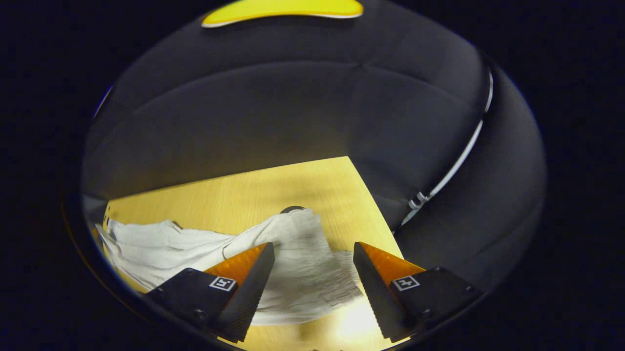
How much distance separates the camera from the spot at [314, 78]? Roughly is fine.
Looks like 17 cm.
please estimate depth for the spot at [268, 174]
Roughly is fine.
Around 31 cm.
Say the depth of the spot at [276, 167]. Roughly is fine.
It's roughly 32 cm from the lens.
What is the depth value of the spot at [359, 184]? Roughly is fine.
Roughly 28 cm.
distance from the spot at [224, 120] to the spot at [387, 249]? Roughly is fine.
About 32 cm, straight-line.
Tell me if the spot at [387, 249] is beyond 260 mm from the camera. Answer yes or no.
No.
